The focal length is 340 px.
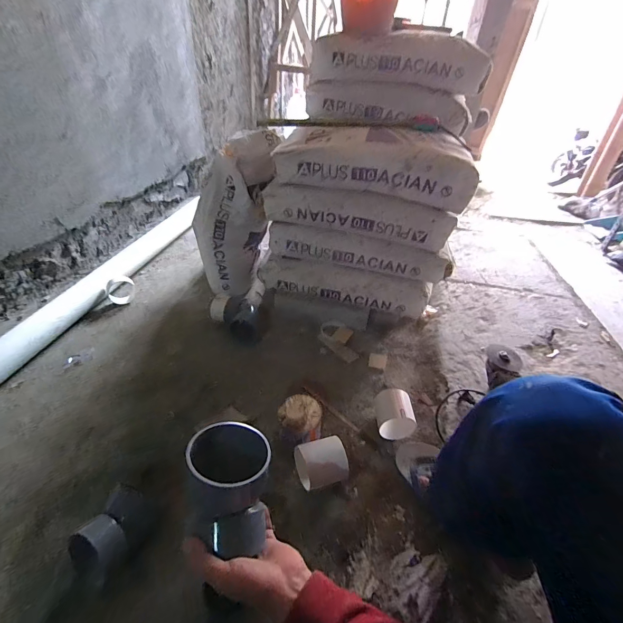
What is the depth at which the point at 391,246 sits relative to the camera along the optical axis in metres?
1.031

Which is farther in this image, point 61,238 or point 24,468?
point 61,238

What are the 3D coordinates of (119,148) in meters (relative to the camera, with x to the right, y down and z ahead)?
(-0.880, -0.748, 1.535)

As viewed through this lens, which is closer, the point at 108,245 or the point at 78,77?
the point at 78,77

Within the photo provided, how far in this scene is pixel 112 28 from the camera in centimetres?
139.2

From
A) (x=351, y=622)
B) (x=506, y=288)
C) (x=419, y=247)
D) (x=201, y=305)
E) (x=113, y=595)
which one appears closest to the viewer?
(x=351, y=622)

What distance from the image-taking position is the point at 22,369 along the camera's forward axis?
3.126 feet

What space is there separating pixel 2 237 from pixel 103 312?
0.368 metres

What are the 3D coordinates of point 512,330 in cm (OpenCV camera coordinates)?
(71.6, 6.9, 119.7)

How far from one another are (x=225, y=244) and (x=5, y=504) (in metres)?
0.876

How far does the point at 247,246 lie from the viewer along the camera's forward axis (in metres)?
1.282

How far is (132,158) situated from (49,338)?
3.407 feet

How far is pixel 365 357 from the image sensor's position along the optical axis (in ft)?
3.453

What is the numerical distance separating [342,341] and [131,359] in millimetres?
651

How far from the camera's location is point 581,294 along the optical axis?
150.2 cm

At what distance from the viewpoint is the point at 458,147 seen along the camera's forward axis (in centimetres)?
101.4

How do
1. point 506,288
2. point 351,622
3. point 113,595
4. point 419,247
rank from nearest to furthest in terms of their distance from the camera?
point 351,622
point 113,595
point 419,247
point 506,288

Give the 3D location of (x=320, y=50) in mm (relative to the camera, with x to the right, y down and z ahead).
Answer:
(34, -951, 1226)

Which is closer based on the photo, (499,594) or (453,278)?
(499,594)

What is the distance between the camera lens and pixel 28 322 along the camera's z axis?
102.7cm

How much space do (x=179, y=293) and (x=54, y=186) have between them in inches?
23.11

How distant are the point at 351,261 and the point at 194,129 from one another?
5.748 feet

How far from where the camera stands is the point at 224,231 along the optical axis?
1177mm
